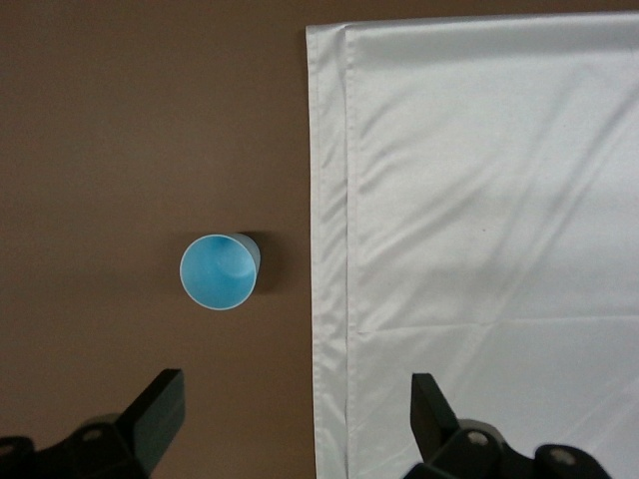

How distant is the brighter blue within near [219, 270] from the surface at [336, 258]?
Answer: 14.1 cm
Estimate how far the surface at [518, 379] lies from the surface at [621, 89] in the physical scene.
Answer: 35.6 cm
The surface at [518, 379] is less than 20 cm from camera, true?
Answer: no
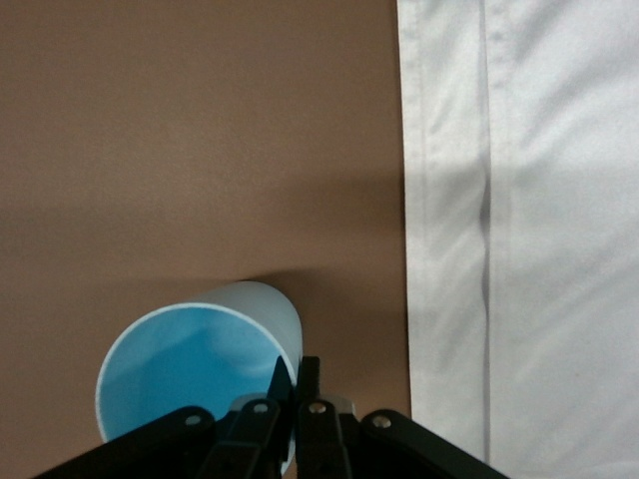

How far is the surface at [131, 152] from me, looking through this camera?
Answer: 20.3 cm
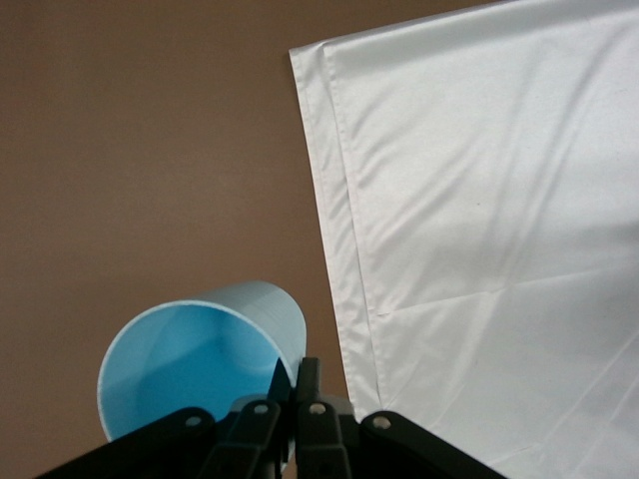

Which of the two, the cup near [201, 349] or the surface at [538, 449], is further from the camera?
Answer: the surface at [538, 449]
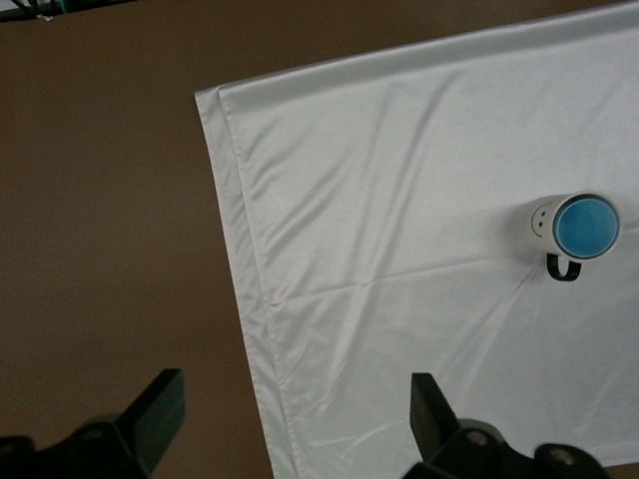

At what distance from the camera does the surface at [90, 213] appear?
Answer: 63.1 cm
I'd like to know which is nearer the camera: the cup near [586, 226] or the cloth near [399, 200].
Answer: the cup
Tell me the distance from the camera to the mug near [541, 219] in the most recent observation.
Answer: 53.1 cm
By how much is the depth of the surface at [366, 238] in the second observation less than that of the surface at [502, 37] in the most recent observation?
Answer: 35.0 cm
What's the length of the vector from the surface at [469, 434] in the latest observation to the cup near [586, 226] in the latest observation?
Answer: 50.4 cm
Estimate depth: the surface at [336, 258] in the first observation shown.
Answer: 46.1 cm
